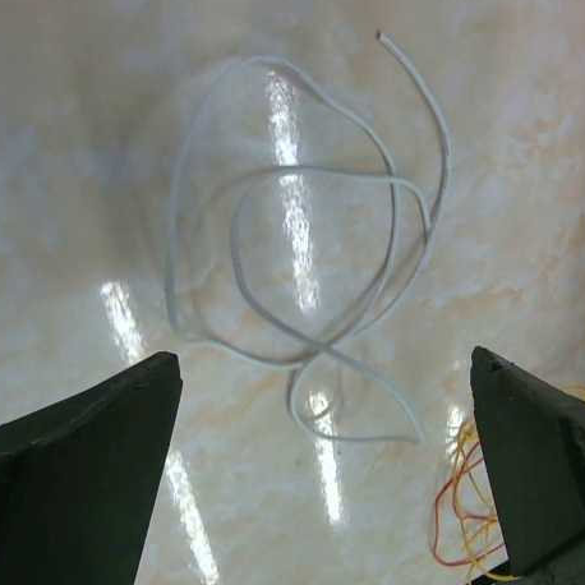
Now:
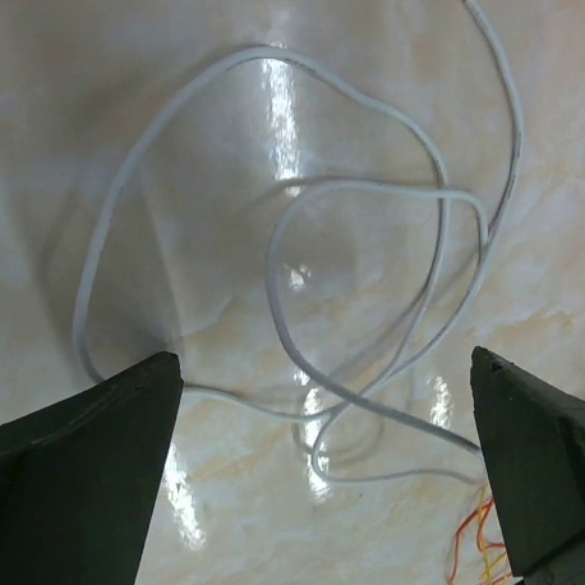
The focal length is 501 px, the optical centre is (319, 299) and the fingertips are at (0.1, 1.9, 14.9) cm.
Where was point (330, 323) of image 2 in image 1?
[300, 289]
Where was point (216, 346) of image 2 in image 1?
[205, 304]
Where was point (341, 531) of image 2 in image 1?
[324, 488]
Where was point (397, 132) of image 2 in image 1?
[346, 129]
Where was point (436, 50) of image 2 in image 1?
[368, 67]
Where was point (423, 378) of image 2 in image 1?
[386, 343]
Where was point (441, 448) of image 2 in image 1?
[411, 414]
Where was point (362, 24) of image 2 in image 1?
[307, 48]
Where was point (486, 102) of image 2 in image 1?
[414, 107]
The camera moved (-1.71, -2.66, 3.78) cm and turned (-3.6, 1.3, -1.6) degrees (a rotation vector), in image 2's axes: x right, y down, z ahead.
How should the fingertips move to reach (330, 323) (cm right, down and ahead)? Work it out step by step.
Match in image 1: (300, 289)
Lens distortion: small
With the camera's turn undone = (300, 289) rotated by (3.6, -1.3, 1.6) degrees = (289, 257)
Parallax in y = 257 - 323 = -66 px
Pixels from centre = 257 - 299 = -42 px
Depth = (focal length · move down - pixels from centre · move ahead) / parallax = (501 · (-2.66) - (-42) · 3.78) / (-66) = (-1332.66 - (-158.76)) / (-66) = -1173.9 / (-66) = 17.8 cm
Right of the camera = (x - centre x) · depth / focal length = (330 - 319) · 17.8 / 501 = 0.4 cm
Down from the camera = (y - centre y) · depth / focal length = (323 - 299) · 17.8 / 501 = 0.9 cm
Offset = (right, down, depth) - fingertips = (0.4, 0.9, 17.8) - (0.1, 1.9, 14.9) = (0.3, -1.0, 2.9) cm
Between the fingers? no
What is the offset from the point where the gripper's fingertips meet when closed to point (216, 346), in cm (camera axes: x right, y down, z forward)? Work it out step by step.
Match in image 1: (205, 304)
Lens distortion: small
With the camera's turn undone = (205, 304) rotated by (3.6, -1.3, 1.6) degrees = (193, 269)
Parallax in y = 269 - 346 = -77 px
Pixels from centre = 269 - 299 = -30 px
Depth = (focal length · move down - pixels from centre · move ahead) / parallax = (501 · (-2.66) - (-30) · 3.78) / (-77) = (-1332.66 - (-113.4)) / (-77) = -1219.26 / (-77) = 15.8 cm
Right of the camera = (x - centre x) · depth / focal length = (216 - 319) · 15.8 / 501 = -3.2 cm
Down from the camera = (y - centre y) · depth / focal length = (346 - 299) · 15.8 / 501 = 1.5 cm
Offset = (right, down, depth) - fingertips = (-3.2, 1.5, 15.8) - (0.1, 1.9, 14.9) = (-3.3, -0.4, 0.9) cm
Between the fingers? maybe
